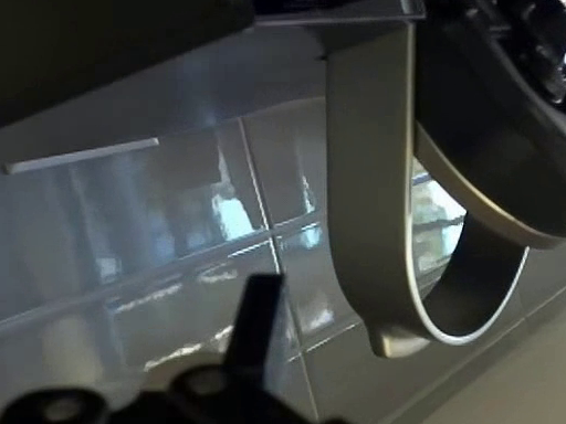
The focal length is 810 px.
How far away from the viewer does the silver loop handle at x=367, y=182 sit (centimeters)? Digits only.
26.8
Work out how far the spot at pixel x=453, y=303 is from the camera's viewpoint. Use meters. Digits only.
0.342
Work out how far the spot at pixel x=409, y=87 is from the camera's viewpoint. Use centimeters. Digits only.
25.2
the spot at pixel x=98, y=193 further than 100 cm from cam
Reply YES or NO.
NO
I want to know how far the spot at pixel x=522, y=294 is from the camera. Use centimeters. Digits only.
99.4
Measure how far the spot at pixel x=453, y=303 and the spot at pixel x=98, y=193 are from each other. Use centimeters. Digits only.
30.4
